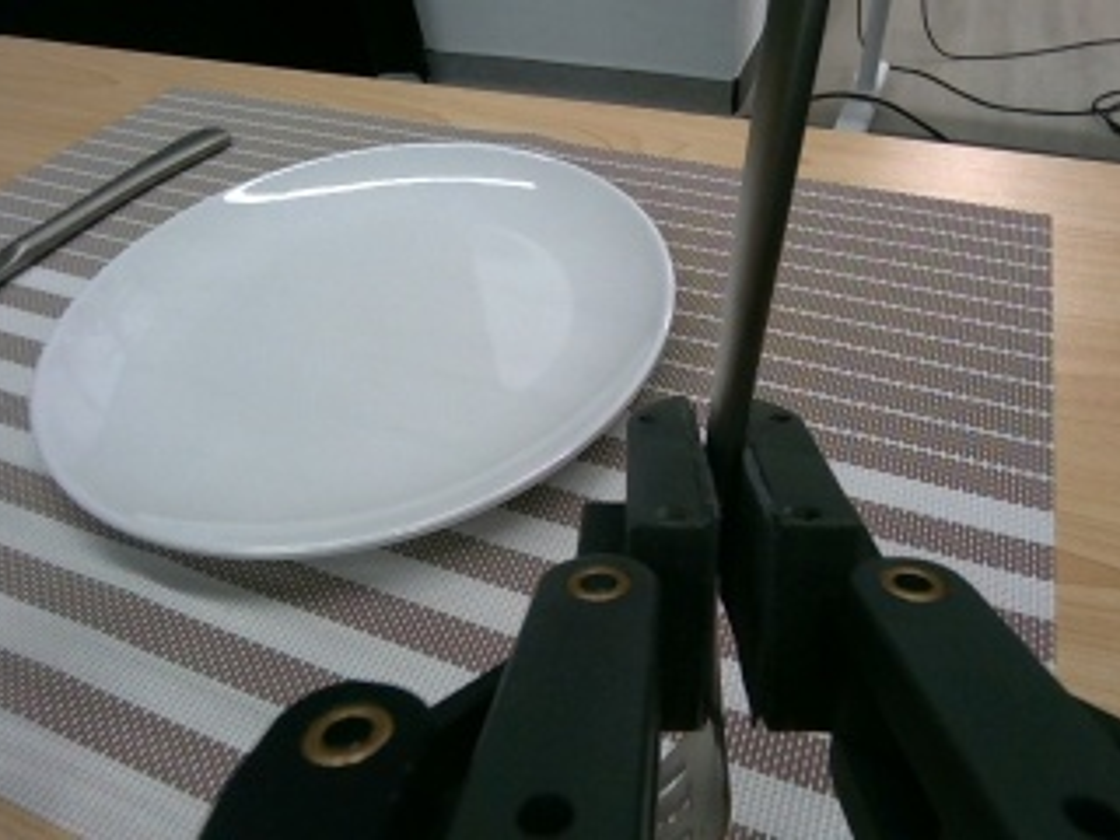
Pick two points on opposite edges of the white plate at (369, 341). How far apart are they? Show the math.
Real size ≈ 19.3 cm
Edge pixels: (37, 430), (668, 272)
Size in pixels = √((668 − 37)² + (430 − 272)²) = 650 px
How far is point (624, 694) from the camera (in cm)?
5.7
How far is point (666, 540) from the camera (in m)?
0.076
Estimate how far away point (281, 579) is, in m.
0.199
